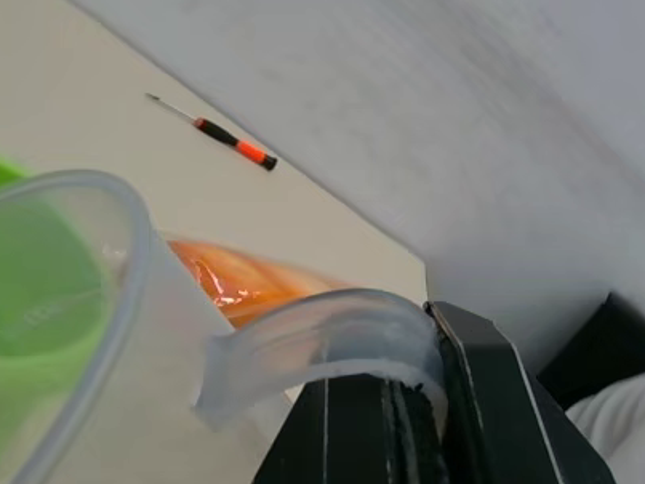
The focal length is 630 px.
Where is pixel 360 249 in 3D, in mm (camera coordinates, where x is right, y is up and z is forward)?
(40, -8, 654)

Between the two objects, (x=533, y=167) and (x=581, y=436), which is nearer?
(x=581, y=436)

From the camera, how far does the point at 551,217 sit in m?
0.717

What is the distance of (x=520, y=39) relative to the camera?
61.0cm

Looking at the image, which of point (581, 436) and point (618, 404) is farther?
point (618, 404)

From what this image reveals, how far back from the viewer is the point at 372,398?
67 millimetres

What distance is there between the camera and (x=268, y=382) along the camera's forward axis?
0.081 metres

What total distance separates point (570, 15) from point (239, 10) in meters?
0.317

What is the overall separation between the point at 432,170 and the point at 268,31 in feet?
0.749

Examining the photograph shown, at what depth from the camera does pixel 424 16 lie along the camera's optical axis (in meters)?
0.609

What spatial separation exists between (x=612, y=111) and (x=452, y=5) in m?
0.202

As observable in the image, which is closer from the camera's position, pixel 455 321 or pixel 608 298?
pixel 455 321

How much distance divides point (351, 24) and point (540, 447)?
1.989 ft

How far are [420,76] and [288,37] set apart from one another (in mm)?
136

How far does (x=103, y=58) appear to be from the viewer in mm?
566

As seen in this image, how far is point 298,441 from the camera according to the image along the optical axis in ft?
0.207

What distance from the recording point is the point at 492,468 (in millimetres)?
58

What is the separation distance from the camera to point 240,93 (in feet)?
2.154

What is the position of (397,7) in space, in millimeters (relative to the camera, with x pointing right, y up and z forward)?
(72, 224, 607)

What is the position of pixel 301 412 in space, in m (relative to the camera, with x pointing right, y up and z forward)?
(-0.002, -0.018, 0.067)

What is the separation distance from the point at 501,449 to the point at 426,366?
16 mm
